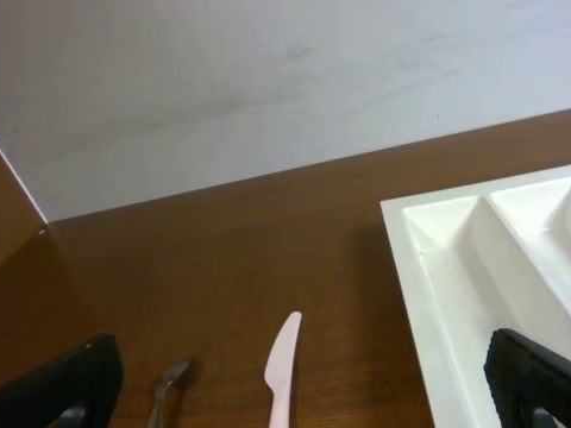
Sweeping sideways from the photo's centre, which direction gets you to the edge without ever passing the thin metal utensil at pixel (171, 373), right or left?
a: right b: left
a: right
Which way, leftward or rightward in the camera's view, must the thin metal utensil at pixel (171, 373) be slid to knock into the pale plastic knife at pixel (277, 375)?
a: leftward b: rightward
b: rightward
